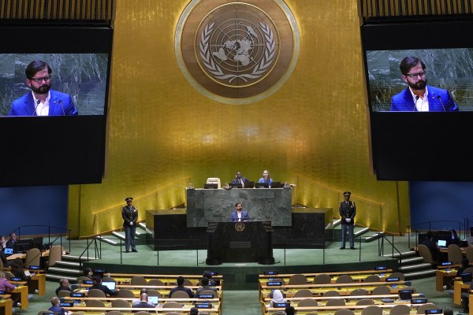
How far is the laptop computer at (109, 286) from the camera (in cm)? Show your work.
Endpoints: (101, 284), (116, 284)
Real size ~ 29.8 cm
Size in the image = 116 - 101 = 15 px
Focal length ~ 810 px
Depth = focal length * real size / size in the image = 810 * 29.8 / 15 = 1609.2 cm
